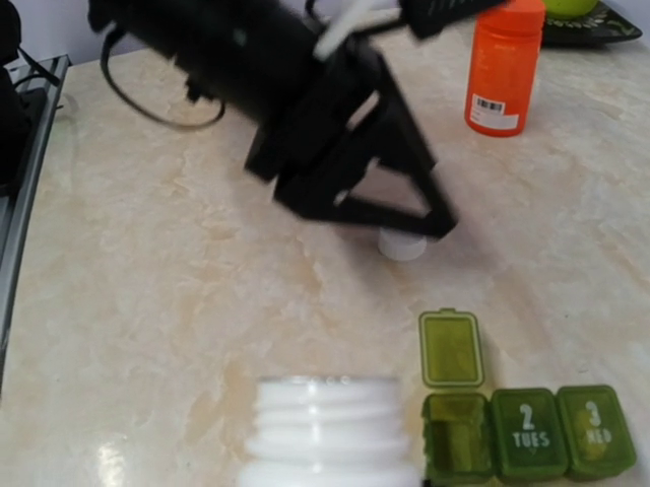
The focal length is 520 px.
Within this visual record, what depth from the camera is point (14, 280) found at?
31.7 cm

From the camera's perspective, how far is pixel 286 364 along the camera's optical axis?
0.260m

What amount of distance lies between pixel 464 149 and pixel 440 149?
2.0 centimetres

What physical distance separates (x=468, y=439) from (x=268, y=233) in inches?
7.21

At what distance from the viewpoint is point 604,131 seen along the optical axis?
0.413 metres

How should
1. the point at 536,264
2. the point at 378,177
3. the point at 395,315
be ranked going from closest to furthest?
the point at 395,315 < the point at 536,264 < the point at 378,177

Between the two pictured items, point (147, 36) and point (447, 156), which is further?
point (447, 156)

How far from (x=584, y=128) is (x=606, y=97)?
0.079 m

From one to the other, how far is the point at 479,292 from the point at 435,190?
0.271 feet

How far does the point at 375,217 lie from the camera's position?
245mm

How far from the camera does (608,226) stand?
12.73 inches

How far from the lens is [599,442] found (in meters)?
0.190

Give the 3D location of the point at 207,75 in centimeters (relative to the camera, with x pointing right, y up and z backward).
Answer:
(-5.0, 7.6, -22.4)

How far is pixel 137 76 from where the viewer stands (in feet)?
1.777

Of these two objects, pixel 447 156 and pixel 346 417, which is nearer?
pixel 346 417

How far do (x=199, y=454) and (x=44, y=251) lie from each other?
0.197 metres

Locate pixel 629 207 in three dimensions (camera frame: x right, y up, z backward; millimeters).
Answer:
(221, 26, -337)

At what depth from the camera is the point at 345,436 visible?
0.075 metres

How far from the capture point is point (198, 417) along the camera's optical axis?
0.785 ft

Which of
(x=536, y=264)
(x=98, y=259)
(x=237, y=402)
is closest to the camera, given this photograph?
(x=237, y=402)

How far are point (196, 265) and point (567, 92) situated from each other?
388mm

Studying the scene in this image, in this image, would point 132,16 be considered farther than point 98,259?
No

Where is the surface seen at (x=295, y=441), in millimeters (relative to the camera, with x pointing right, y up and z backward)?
(-4, -30, -76)
